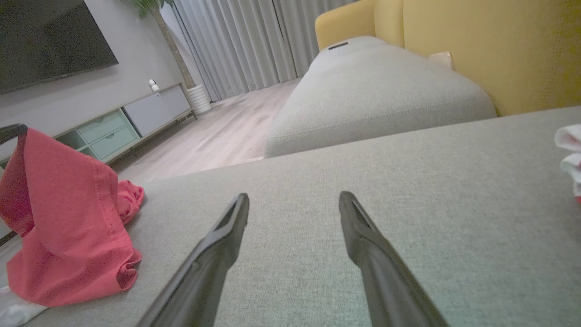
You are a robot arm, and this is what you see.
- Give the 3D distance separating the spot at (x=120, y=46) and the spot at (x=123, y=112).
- 1.02m
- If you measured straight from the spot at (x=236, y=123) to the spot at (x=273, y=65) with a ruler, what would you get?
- 1.80m
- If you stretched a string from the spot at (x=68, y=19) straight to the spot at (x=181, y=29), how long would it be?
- 1.74m
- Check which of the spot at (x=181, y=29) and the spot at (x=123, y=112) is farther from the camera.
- The spot at (x=181, y=29)
